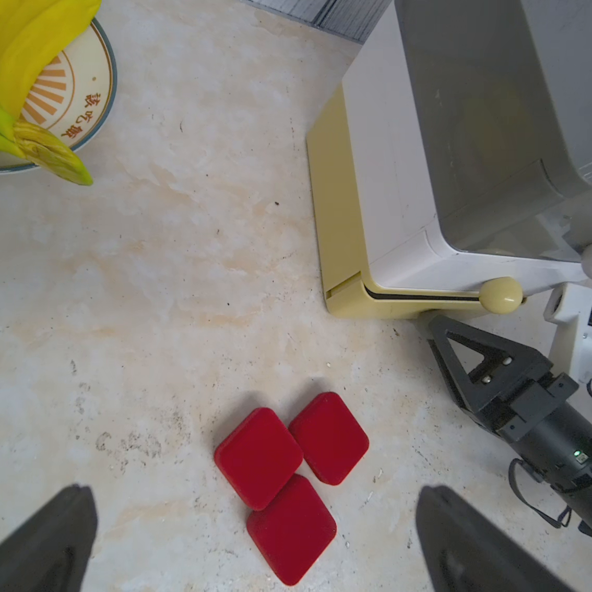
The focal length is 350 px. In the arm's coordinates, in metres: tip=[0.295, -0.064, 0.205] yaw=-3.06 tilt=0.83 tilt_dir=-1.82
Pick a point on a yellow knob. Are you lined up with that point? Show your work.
Yellow knob: pixel (499, 290)
Where the gripper would land if lowered vertically: (161, 445)
Error right in the picture ≈ 0.236 m
Error up in the picture ≈ 0.105 m
Picture right, in the arm's axes = (cos(yaw), sin(yaw)) = (cos(-3.06), sin(-3.06)) = (-0.997, -0.082)
Picture up, in the arm's axes = (-sin(yaw), cos(yaw)) = (0.082, -0.997)
Move = error right × picture right + error up × picture up = 0.236 × (-0.997, -0.082) + 0.105 × (0.082, -0.997) = (-0.227, -0.124) m
Target = tip + move = (0.295, -0.064) + (-0.227, -0.124) = (0.068, -0.188) m
Length of the move = √((-0.227)² + (-0.124)²) = 0.259 m
Lined up (within 0.02 m)? 0.259 ≥ 0.02, so no
